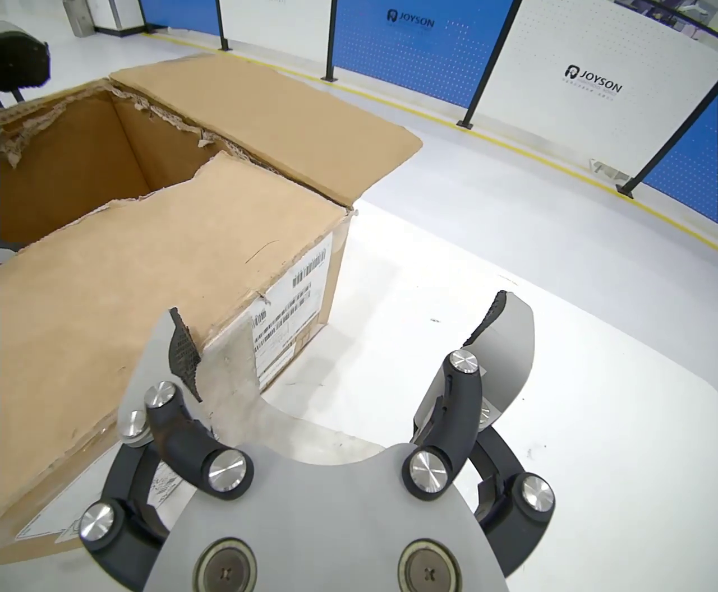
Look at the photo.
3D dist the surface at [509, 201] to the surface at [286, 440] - 1.949 meters
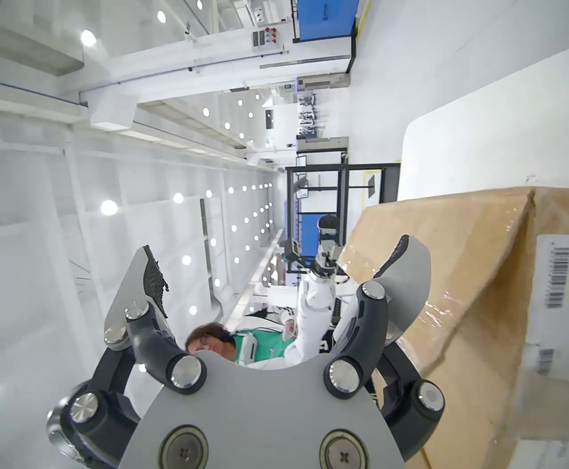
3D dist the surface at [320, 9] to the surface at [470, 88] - 3.366 meters
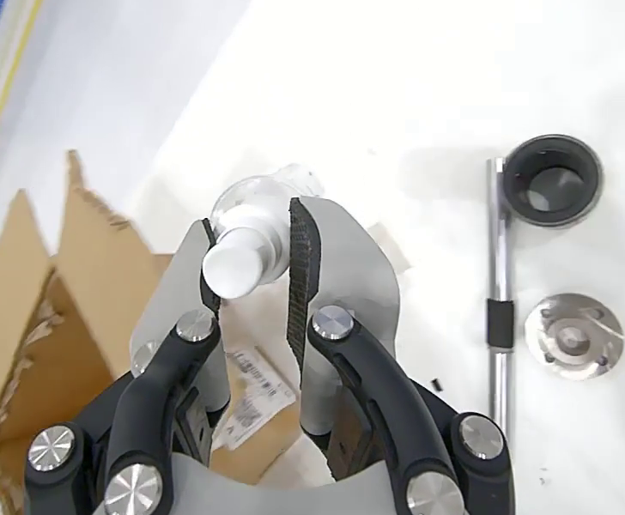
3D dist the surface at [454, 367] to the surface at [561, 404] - 0.075 meters
